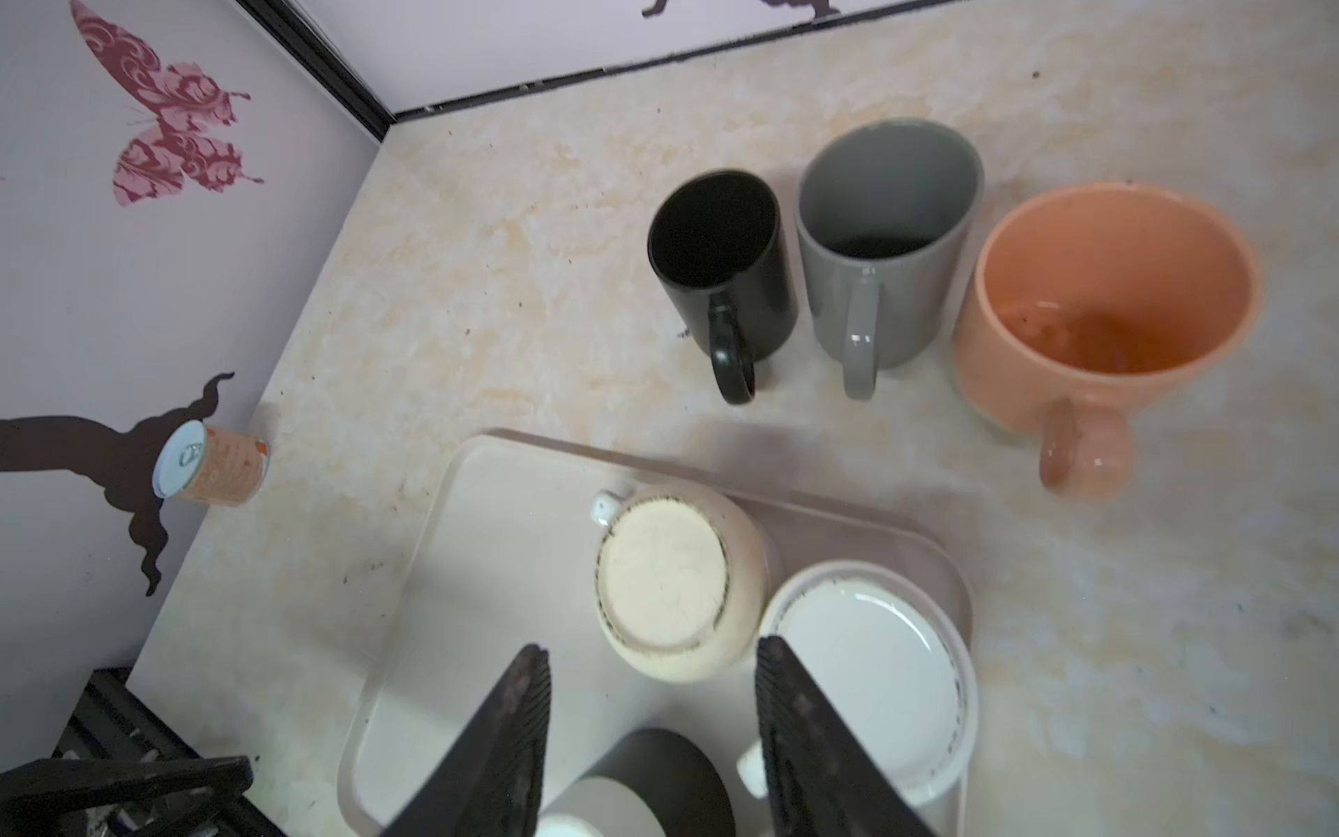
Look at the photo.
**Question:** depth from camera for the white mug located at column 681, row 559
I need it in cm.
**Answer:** 21.7

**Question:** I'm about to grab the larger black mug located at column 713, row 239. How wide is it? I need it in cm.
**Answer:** 6.7

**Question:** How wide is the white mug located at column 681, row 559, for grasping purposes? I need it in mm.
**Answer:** 82

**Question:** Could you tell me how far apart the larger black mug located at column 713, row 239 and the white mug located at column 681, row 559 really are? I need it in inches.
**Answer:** 7.9

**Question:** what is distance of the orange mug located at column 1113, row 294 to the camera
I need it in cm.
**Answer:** 24.1

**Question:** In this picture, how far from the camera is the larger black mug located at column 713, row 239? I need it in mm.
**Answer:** 319

